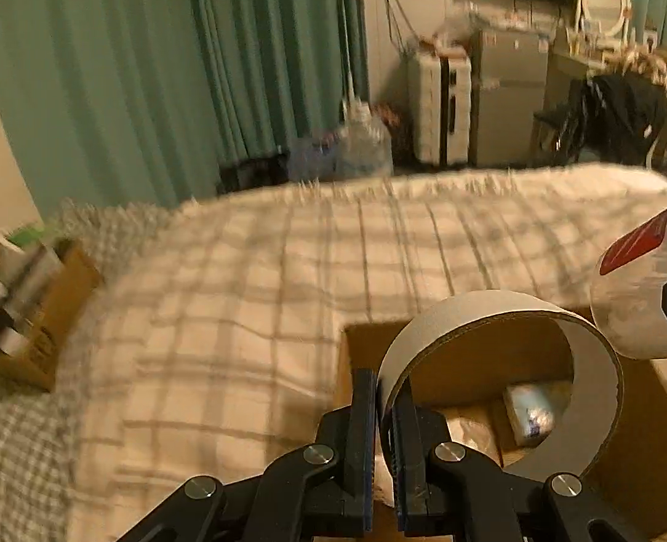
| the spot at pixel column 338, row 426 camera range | 9.3 cm |
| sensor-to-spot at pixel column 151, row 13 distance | 119.8 cm |
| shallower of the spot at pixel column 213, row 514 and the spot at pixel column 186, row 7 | the spot at pixel column 213, row 514 |
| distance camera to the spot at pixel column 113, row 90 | 102.2 cm |
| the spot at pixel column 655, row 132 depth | 95.9 cm |
